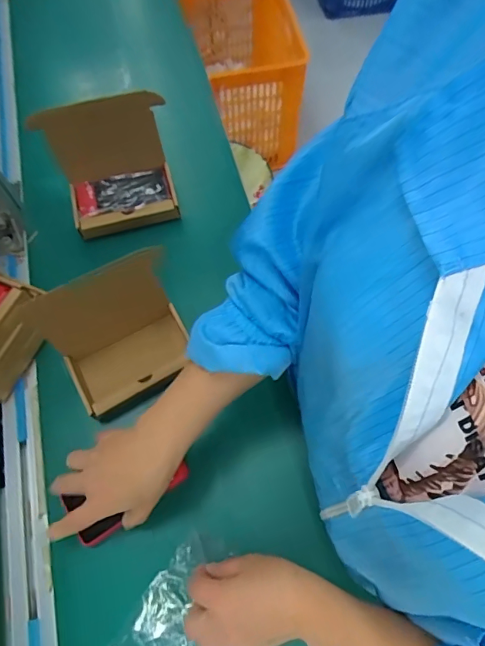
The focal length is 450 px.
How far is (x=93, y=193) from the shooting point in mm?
620

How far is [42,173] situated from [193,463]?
41.1 centimetres

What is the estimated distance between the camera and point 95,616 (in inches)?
16.83

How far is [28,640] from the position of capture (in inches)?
16.96

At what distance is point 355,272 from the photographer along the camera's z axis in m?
0.249

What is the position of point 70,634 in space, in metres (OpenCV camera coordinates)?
(-0.161, 0.292, 0.424)

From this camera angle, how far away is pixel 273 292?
35.5cm

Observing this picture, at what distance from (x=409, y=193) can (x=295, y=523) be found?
35.5cm

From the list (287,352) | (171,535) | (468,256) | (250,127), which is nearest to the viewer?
(468,256)

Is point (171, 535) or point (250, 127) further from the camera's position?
point (250, 127)

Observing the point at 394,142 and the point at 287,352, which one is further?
the point at 287,352

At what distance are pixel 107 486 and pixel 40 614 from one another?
0.165 metres

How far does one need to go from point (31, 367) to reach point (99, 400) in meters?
0.111

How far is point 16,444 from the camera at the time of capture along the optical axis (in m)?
0.502

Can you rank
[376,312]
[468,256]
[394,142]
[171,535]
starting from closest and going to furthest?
[468,256], [394,142], [376,312], [171,535]

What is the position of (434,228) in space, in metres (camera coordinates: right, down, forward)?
(0.078, -0.039, 0.181)

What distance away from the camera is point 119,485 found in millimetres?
389

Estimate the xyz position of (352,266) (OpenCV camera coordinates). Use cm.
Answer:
(6.2, -3.2, 25.0)

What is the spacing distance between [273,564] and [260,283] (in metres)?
0.240

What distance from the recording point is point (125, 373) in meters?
0.507

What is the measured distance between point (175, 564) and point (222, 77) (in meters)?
1.418

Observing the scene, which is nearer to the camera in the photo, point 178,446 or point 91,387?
point 178,446

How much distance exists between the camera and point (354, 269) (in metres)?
0.249
